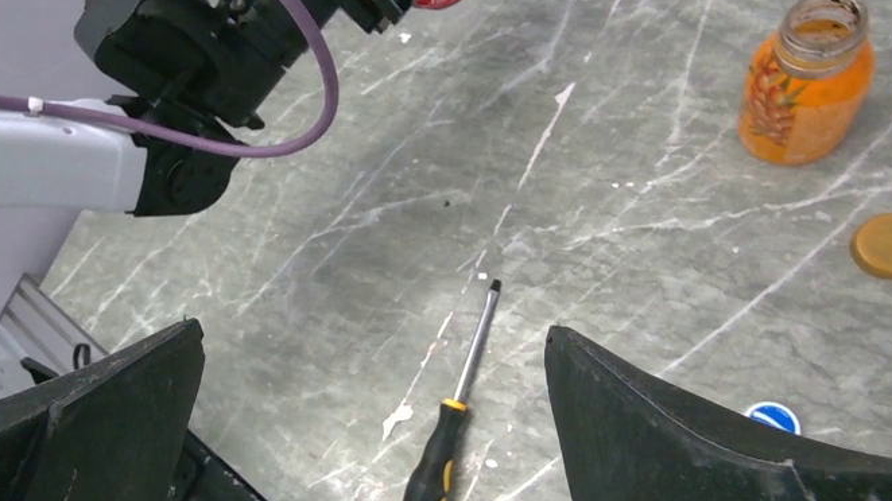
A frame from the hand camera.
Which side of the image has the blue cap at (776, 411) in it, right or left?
right
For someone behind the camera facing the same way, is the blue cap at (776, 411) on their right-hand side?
yes
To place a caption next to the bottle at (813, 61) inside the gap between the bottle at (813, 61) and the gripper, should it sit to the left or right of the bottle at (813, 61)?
left
